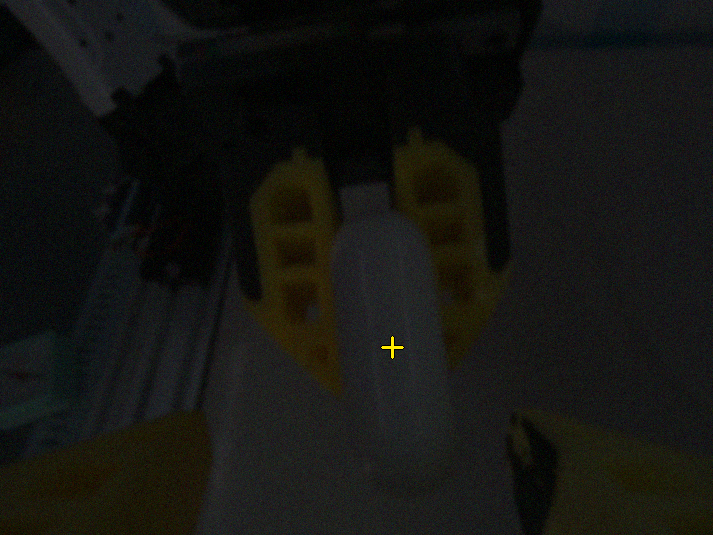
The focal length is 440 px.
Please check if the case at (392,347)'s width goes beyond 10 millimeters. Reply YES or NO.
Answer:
YES.
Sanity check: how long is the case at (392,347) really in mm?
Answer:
Roughly 58 millimeters.
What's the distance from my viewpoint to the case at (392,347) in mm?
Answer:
I'd estimate 85 millimeters.
